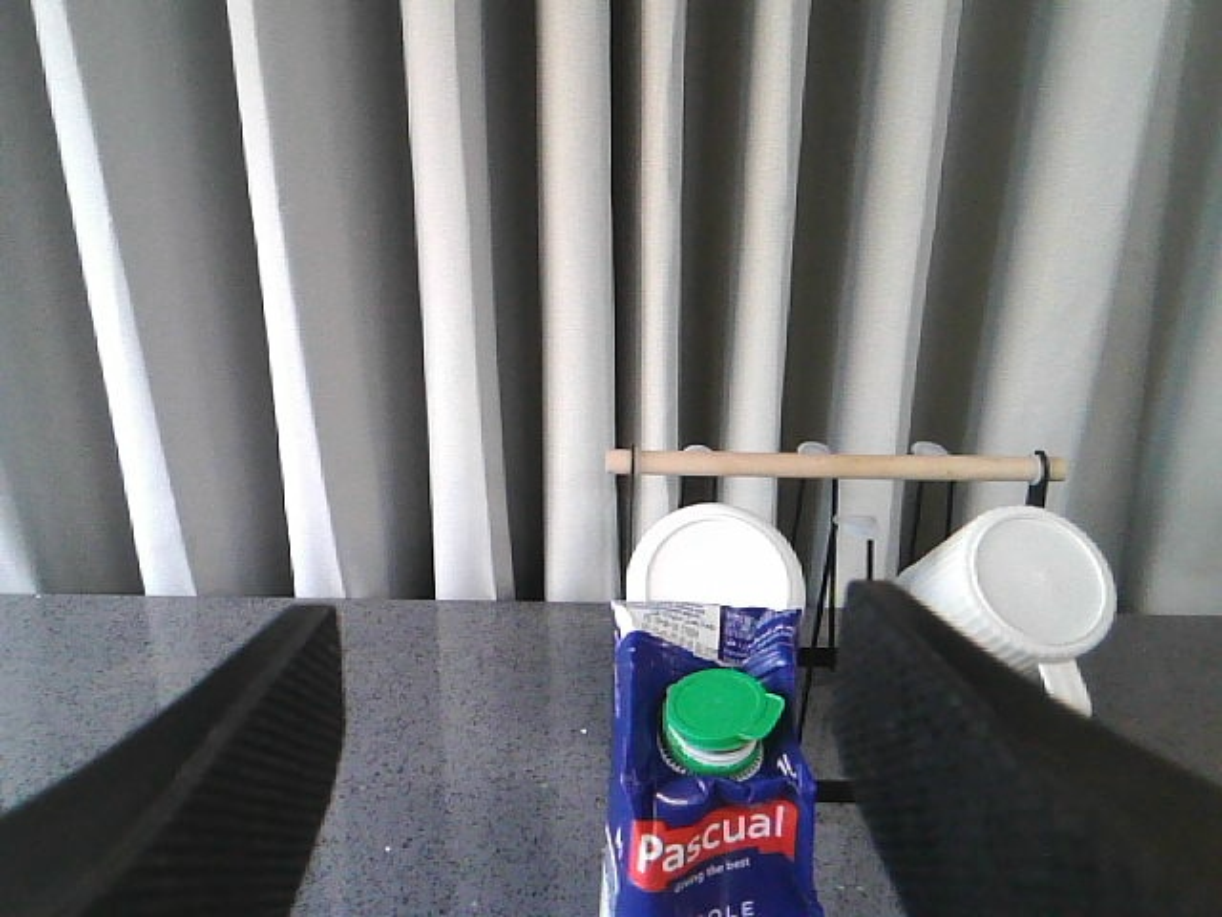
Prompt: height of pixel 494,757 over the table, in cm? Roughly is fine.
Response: 0

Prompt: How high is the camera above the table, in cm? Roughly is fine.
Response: 37

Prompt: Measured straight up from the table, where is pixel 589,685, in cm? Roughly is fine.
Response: 0

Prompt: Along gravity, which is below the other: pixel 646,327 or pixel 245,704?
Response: pixel 646,327

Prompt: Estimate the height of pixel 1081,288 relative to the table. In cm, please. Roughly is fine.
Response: 25

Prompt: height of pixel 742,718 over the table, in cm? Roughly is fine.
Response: 20

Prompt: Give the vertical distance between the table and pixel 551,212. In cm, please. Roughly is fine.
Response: 30

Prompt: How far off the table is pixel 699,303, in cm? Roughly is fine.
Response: 24

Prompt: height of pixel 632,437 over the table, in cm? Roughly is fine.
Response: 15

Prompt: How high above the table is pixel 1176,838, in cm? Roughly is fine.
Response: 32

